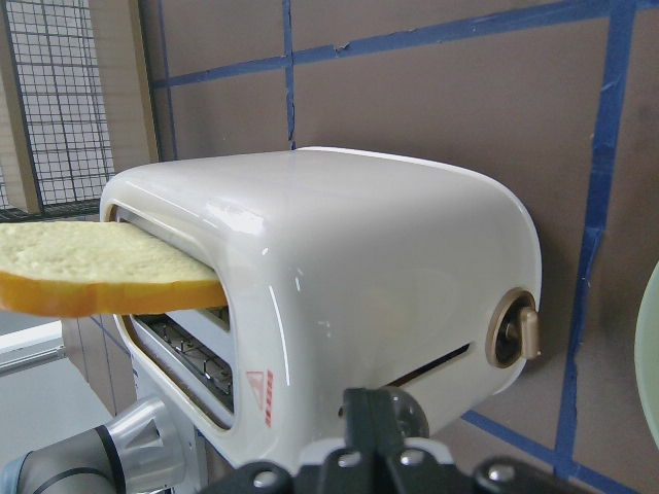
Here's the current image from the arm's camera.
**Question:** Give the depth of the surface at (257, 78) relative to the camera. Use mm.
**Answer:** about 424 mm

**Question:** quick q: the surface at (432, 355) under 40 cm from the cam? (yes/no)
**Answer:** yes

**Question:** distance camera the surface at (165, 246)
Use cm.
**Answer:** about 22.4 cm

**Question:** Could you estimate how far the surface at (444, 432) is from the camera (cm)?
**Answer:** about 33.0 cm

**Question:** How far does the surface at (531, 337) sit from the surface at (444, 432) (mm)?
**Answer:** about 149 mm

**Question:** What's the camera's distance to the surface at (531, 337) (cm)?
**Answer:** about 21.2 cm

